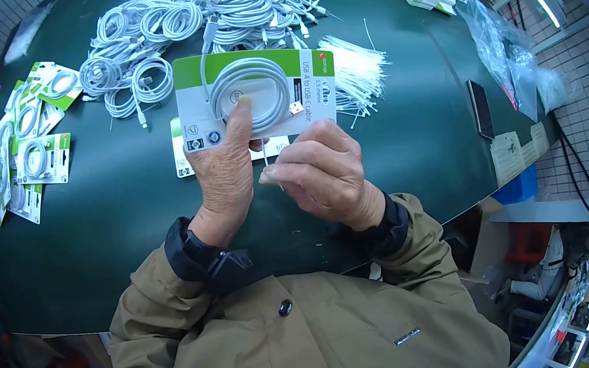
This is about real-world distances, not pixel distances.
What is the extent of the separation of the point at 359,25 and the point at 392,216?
1.395 ft

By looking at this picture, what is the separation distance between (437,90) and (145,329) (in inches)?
27.57

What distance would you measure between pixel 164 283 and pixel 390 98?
0.488 m

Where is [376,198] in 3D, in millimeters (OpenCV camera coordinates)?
(105, 18, 293)

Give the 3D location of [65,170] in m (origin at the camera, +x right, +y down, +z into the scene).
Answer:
(-0.431, -0.035, 0.299)

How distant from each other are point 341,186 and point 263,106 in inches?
4.67

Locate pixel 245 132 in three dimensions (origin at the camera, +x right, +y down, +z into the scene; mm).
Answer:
(-48, -51, 230)

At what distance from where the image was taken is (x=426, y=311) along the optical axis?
230mm

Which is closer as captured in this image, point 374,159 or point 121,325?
point 121,325

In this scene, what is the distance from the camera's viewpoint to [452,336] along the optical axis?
17.9 cm

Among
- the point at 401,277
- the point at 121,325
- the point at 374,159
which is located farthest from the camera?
the point at 374,159

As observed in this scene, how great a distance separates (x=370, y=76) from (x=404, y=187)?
8.45 inches

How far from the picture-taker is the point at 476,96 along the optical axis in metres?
0.473

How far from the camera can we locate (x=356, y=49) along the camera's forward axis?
42.1 centimetres

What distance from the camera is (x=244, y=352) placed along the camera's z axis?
0.196m

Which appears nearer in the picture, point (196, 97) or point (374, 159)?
point (196, 97)

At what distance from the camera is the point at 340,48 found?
412 mm

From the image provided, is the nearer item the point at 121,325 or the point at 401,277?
the point at 121,325

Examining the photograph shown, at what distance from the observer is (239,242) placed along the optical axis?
36.0cm

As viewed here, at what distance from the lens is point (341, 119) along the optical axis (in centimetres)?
40.7

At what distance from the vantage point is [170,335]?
0.242m

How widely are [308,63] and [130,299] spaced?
1.204 ft

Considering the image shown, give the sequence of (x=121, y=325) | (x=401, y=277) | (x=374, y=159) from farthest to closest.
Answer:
(x=374, y=159), (x=401, y=277), (x=121, y=325)
